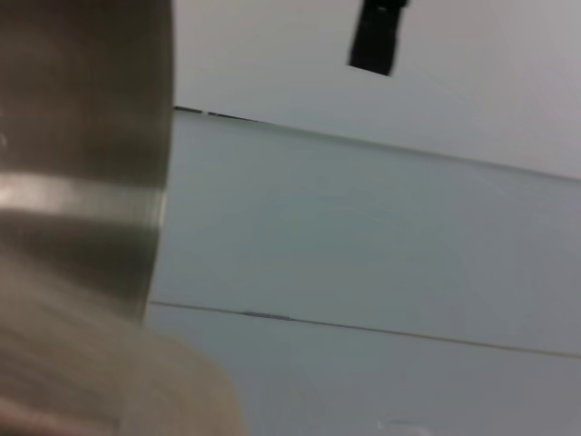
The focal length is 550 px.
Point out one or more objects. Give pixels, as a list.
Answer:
- blurred bowl wall (83,182)

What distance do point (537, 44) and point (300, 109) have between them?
354 mm

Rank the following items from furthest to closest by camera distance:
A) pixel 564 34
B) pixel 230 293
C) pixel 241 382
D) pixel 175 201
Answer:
1. pixel 564 34
2. pixel 175 201
3. pixel 230 293
4. pixel 241 382

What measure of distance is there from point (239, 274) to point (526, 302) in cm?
34.5

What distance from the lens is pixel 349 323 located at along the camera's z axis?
588mm

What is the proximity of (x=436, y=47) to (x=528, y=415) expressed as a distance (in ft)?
1.680

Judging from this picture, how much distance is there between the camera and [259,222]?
69.2 cm

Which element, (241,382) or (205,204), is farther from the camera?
(205,204)

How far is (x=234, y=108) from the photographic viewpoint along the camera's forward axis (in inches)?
34.05

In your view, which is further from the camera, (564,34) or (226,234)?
(564,34)

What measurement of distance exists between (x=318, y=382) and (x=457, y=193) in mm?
424

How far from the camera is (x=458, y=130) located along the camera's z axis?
0.879 metres

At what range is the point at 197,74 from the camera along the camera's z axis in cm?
83.2

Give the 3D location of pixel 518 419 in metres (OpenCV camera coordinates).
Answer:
(0.212, 0.191, 0.530)

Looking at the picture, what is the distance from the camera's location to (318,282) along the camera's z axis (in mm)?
629

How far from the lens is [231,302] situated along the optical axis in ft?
1.910

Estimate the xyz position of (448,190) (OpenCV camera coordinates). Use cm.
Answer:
(22.9, -4.4, 83.0)

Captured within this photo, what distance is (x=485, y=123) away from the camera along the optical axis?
87.0 cm
